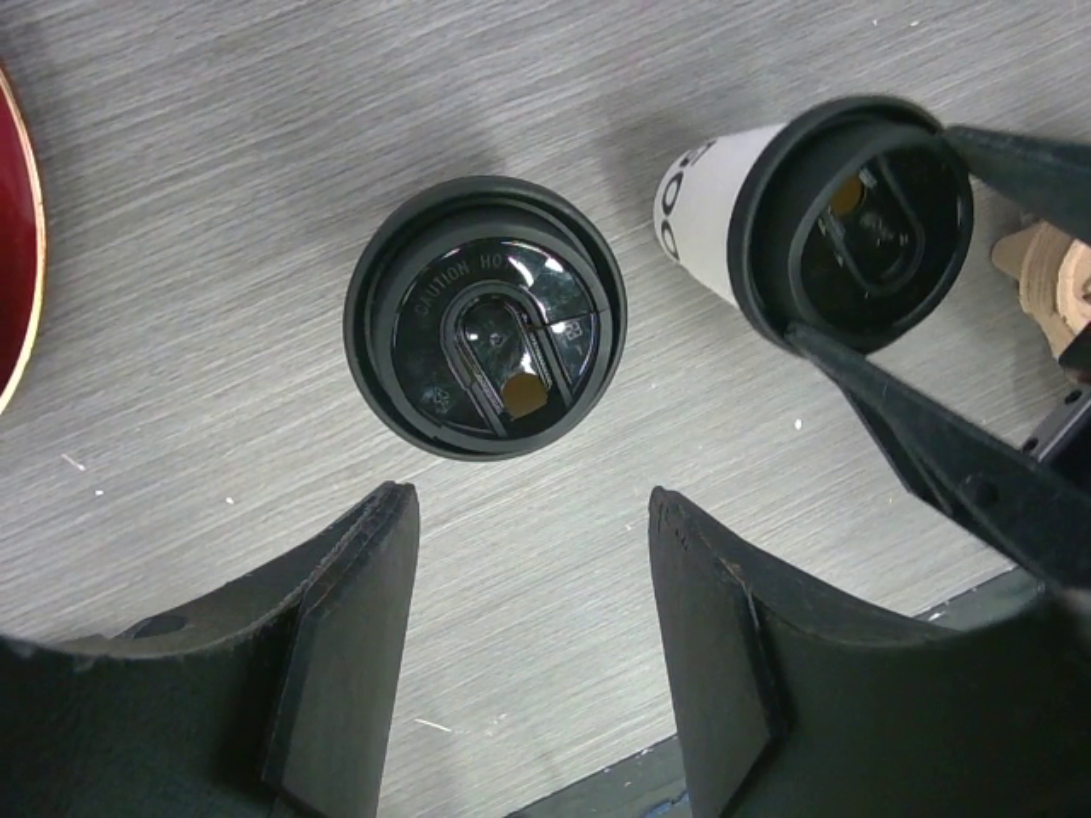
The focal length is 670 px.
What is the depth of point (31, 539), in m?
0.306
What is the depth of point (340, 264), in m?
0.295
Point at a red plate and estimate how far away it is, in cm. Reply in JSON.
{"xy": [21, 271], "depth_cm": 24.9}
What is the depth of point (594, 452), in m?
0.360
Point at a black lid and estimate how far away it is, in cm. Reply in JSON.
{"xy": [486, 302], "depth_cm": 19.5}
